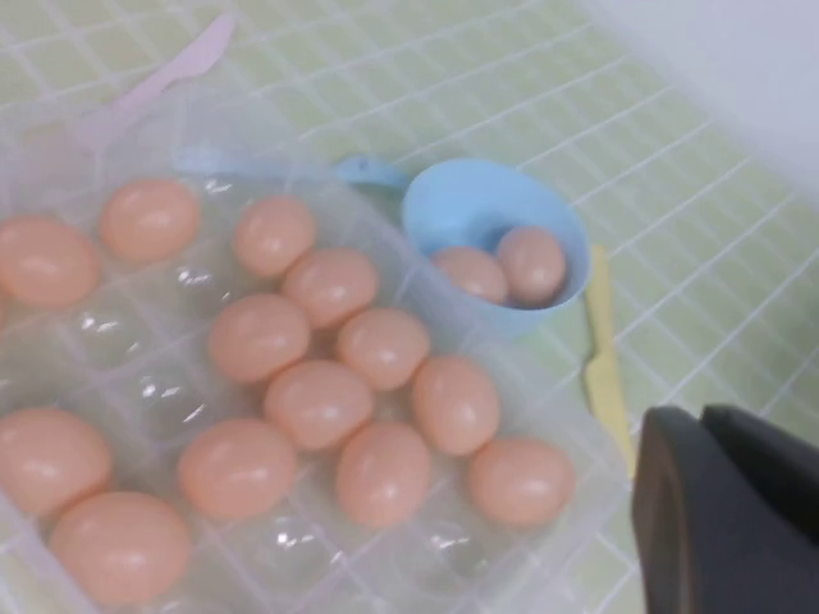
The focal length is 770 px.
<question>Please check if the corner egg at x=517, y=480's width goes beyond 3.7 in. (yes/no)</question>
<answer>no</answer>
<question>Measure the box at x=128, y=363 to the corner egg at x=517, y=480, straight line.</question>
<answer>20.2 cm</answer>
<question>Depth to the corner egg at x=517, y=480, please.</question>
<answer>38.0 cm</answer>
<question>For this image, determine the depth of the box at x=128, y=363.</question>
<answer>39.0 cm</answer>
